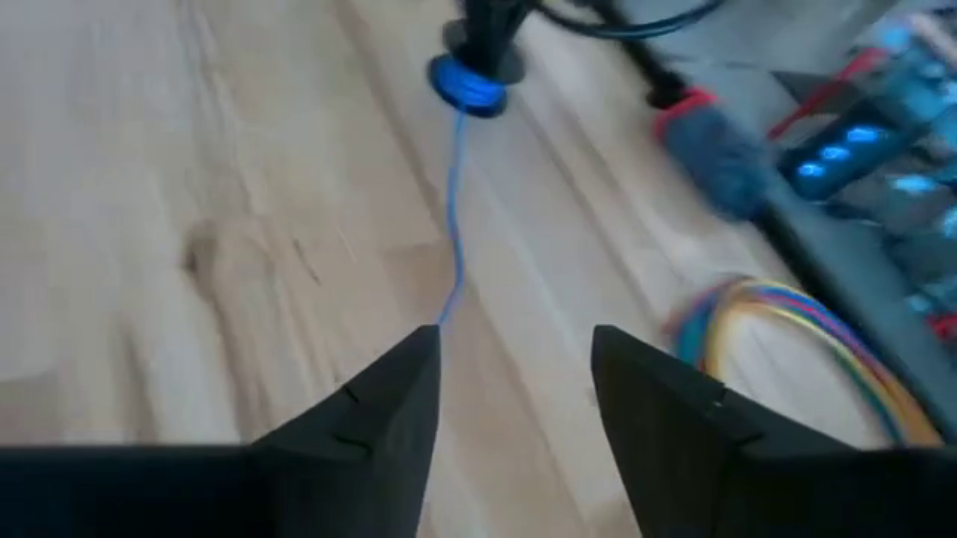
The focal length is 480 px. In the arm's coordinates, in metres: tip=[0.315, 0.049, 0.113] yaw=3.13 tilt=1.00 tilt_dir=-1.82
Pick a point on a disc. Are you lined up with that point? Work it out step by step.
Disc: pixel (468, 81)
Going straight down, the gripper lands at: (397, 465)
Gap right in the image ≈ 0.020 m
Gap up in the image ≈ 0.258 m
Image right, in the arm's axes = (cos(yaw), sin(yaw)) = (cos(3.13), sin(3.13)) = (-1.000, 0.012)
Image up, in the arm's axes = (-sin(yaw), cos(yaw)) = (-0.012, -1.000)
Move = gap right · image right + gap up · image up = 0.020 · (-1.000, 0.012) + 0.258 · (-0.012, -1.000) = (-0.023, -0.258) m
Goal = tip + move = (0.315, 0.049) + (-0.023, -0.258) = (0.292, -0.209) m
Length of the move = √((-0.023)² + (-0.258)²) = 0.259 m
Lined up (within 0.02 m)? 0.259 ≥ 0.02, so no
